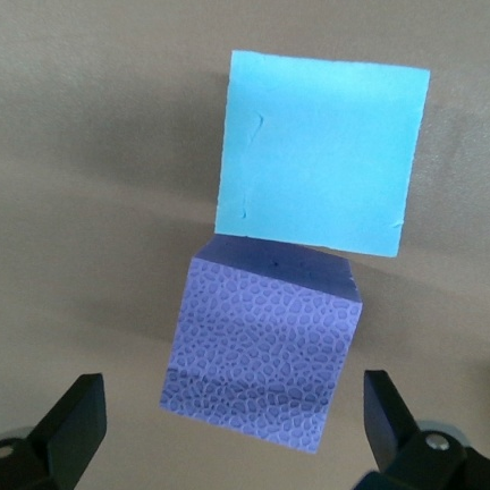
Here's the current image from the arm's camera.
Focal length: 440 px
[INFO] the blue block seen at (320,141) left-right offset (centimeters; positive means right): 2.9
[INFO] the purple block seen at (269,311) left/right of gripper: right
